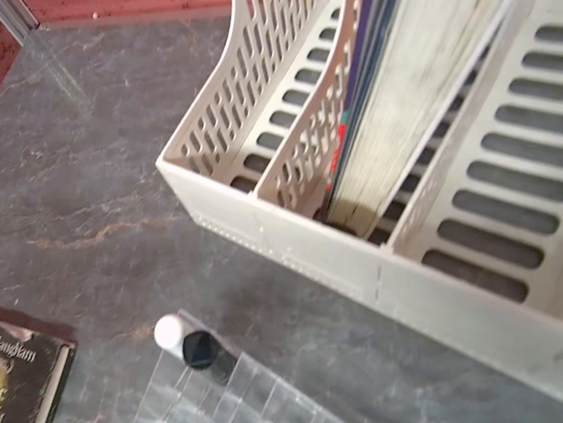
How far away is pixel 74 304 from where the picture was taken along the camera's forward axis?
332 mm

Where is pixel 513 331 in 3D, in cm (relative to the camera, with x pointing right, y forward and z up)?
(10.4, 21.6, -5.4)

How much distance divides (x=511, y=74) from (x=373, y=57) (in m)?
0.229

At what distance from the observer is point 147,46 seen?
18.96 inches

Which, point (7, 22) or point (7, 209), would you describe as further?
point (7, 22)

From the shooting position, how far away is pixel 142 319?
316 mm

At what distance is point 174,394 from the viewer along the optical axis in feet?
0.928

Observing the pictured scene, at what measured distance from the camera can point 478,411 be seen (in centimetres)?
26.1

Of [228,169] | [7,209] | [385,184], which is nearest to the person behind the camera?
[385,184]

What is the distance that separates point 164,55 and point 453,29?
0.383m

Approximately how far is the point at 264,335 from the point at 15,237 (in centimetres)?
30.3

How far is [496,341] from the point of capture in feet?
0.773

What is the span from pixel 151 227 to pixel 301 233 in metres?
0.175

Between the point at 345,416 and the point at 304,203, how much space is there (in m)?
0.148

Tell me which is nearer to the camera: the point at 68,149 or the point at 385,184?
the point at 385,184

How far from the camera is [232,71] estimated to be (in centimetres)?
32.8

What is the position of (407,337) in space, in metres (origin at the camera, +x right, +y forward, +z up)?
(0.079, 0.284, -0.079)

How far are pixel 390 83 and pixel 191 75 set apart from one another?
12.08 inches

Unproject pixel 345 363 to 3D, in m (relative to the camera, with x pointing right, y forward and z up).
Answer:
(0.041, 0.281, -0.098)

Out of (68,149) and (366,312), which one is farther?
(68,149)

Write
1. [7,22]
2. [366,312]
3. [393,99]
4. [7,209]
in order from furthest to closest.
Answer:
[7,22]
[7,209]
[366,312]
[393,99]

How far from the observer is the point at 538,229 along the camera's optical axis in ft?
0.992

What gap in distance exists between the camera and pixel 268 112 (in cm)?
38.7
